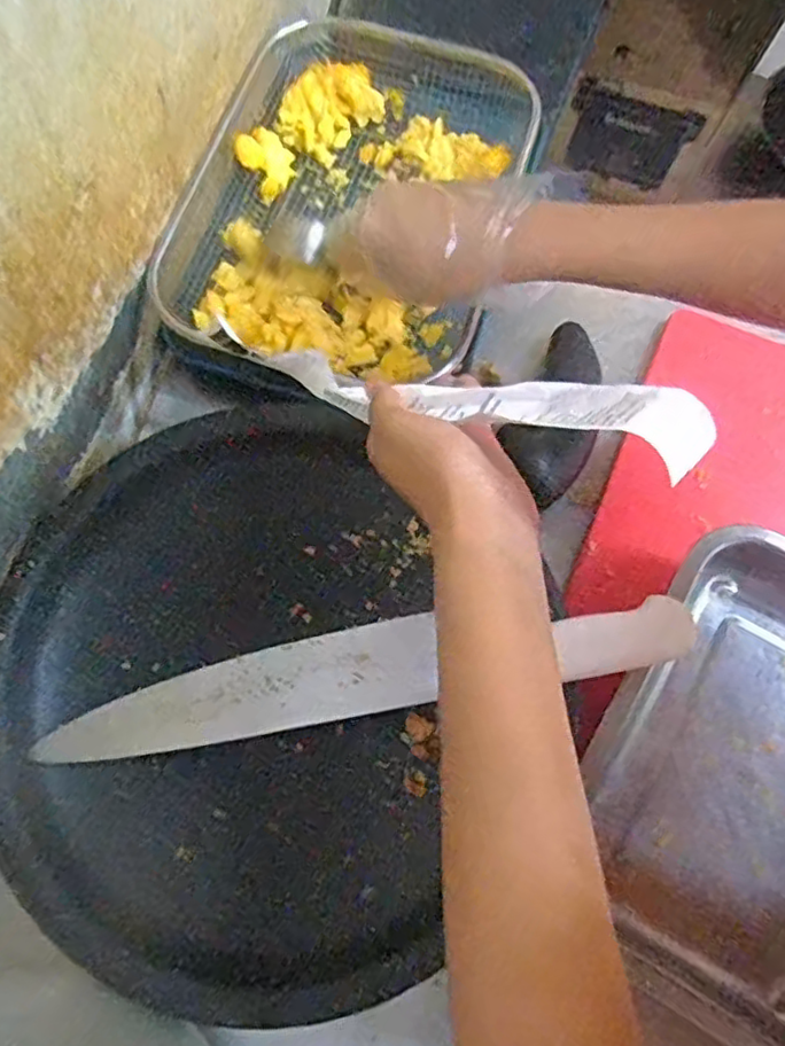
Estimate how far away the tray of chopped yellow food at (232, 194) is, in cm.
52.0
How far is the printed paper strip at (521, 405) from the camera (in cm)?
36.0
